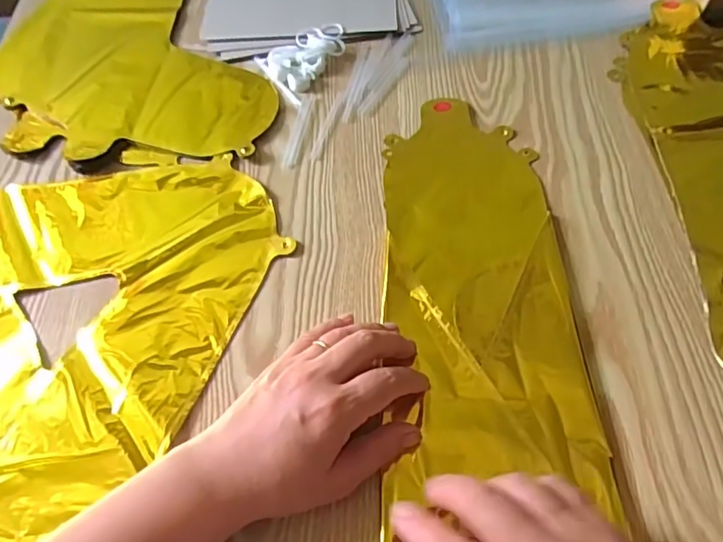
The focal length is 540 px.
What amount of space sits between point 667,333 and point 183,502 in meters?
0.309

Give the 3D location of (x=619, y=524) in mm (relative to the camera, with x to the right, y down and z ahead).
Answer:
(140, 137, 289)

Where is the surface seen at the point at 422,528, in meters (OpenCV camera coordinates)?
(0.029, 0.121, 0.251)

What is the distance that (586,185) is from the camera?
42.0 cm

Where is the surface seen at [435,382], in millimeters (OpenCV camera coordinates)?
(47, 71, 340)

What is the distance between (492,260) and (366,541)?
201mm

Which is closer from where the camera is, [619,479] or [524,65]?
[619,479]

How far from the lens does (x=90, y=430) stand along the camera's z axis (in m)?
0.336

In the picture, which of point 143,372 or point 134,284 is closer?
point 143,372

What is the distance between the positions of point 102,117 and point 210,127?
0.325ft

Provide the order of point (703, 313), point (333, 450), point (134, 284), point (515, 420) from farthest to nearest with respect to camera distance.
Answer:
1. point (134, 284)
2. point (703, 313)
3. point (515, 420)
4. point (333, 450)

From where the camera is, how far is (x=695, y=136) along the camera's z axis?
1.434ft

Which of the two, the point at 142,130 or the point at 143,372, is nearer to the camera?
the point at 143,372

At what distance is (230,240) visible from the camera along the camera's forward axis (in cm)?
41.0

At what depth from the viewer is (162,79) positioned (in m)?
0.512

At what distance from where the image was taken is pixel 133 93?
19.75 inches

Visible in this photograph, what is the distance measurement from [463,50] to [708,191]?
247 mm

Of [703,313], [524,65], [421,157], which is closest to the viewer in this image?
[703,313]

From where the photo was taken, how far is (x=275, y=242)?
0.404 metres

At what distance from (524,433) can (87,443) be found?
268 millimetres

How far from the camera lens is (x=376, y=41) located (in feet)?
1.732

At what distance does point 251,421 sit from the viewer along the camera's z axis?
0.285 m

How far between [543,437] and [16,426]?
1.079ft
